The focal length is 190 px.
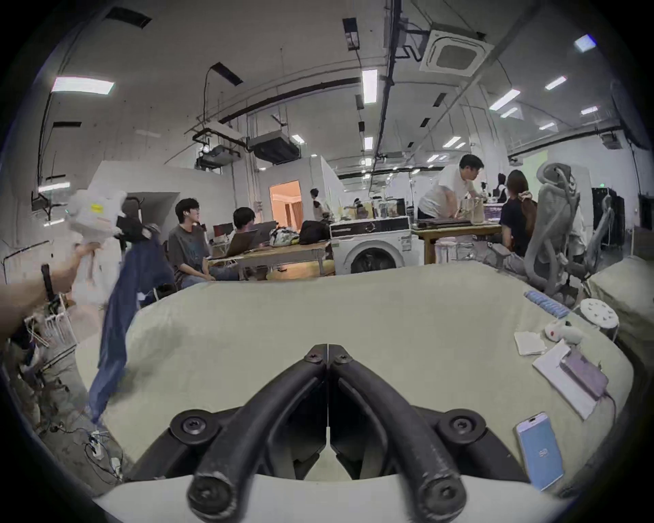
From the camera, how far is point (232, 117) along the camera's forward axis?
3239 millimetres

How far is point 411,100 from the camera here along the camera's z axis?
5041mm

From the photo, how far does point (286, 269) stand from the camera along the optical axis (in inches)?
80.61

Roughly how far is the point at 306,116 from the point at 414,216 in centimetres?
678.1

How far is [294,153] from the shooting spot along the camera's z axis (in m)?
5.567

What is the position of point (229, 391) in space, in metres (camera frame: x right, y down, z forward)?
(-0.205, 0.275, 0.317)

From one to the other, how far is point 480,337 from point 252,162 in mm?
7159

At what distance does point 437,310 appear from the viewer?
1.796ft

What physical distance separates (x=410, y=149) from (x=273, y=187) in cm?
623.0

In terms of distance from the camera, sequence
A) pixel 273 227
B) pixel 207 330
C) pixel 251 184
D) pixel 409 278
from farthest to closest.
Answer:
pixel 251 184 → pixel 273 227 → pixel 409 278 → pixel 207 330

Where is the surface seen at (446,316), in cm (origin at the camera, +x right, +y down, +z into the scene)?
(35.9, 16.5, 49.5)

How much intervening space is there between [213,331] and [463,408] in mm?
727

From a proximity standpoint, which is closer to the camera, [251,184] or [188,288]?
[188,288]

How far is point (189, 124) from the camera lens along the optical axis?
13.672 ft

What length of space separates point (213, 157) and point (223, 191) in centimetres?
120.7

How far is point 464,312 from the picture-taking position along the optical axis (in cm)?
48.9

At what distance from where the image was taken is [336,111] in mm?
5931

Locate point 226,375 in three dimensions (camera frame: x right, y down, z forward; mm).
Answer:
(-238, 269, 367)

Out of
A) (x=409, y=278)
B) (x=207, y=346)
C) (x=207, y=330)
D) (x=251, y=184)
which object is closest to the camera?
(x=207, y=346)

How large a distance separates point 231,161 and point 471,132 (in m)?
7.897

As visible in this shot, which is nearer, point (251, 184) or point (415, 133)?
point (251, 184)

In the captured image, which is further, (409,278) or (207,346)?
(409,278)

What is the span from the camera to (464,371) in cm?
28.1
